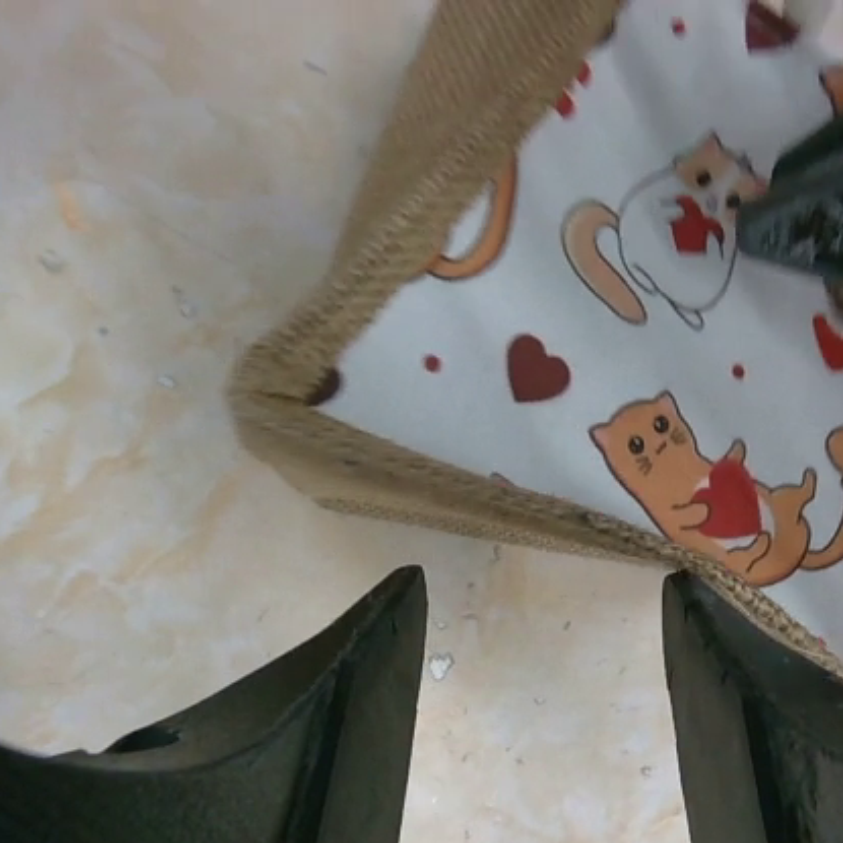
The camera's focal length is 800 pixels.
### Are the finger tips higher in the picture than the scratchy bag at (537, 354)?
No.

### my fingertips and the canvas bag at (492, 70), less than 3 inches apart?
No

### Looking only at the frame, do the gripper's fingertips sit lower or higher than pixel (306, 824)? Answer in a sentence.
In the frame, the gripper's fingertips appear higher than pixel (306, 824).

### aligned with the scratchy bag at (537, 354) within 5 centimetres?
Yes

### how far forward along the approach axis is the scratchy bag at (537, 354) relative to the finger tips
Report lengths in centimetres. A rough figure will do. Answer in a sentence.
The forward offset of the scratchy bag at (537, 354) from the gripper's fingertips along the approach axis is 4 centimetres.

